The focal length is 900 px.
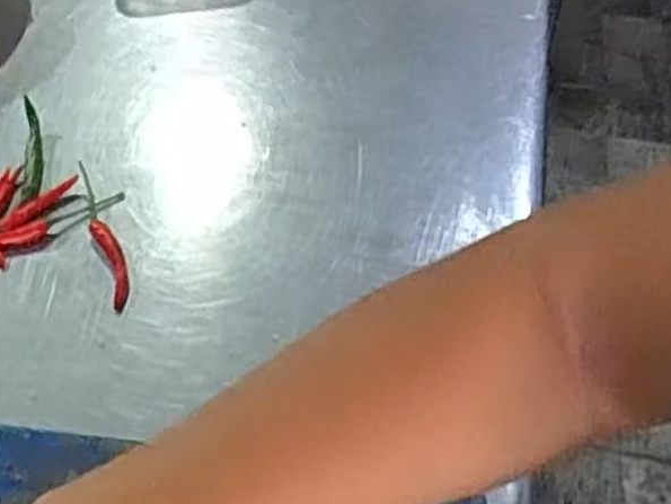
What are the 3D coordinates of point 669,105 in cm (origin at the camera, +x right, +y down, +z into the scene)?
(73.3, -32.7, 202.0)

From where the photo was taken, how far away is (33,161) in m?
0.564

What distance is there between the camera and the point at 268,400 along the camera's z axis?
0.318 m

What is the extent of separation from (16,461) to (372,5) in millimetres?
428

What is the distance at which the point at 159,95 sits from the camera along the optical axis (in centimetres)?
62.0

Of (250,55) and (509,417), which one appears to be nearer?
(509,417)

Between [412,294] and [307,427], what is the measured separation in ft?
0.189

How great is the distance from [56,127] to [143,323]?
0.587ft

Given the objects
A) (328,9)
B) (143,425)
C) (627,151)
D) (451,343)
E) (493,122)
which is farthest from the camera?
(627,151)

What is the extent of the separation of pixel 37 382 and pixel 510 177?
12.26 inches

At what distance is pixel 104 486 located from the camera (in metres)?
0.319

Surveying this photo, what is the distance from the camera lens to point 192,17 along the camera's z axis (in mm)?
682

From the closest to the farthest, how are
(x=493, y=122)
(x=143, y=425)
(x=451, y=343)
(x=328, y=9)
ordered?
(x=451, y=343) < (x=143, y=425) < (x=493, y=122) < (x=328, y=9)

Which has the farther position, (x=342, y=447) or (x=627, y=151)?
(x=627, y=151)

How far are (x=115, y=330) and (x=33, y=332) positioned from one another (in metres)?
0.047

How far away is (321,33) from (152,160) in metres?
0.171

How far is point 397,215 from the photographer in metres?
0.559

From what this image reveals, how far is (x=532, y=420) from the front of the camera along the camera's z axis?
32.2 centimetres

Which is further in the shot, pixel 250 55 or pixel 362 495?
pixel 250 55

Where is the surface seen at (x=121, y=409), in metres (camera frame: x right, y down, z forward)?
(-0.111, 0.081, 0.474)

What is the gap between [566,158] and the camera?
191.2cm

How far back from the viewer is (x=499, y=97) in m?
0.635

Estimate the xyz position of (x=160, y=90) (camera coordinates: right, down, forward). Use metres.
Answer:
(-0.124, -0.114, 0.623)
